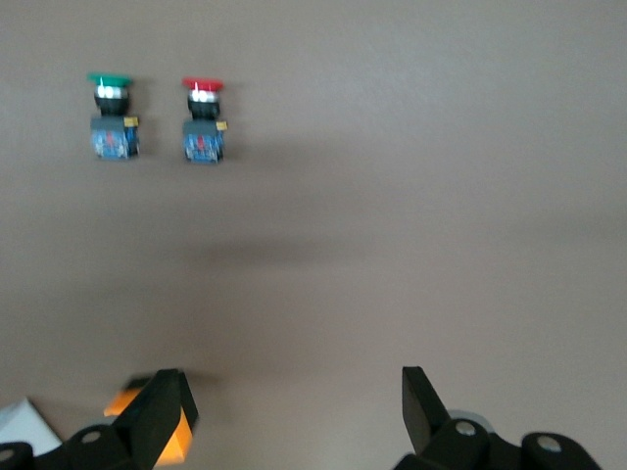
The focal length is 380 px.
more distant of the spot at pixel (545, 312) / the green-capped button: The spot at pixel (545, 312).
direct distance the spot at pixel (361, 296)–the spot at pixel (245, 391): 0.20 m.
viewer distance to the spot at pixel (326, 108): 0.39 m.
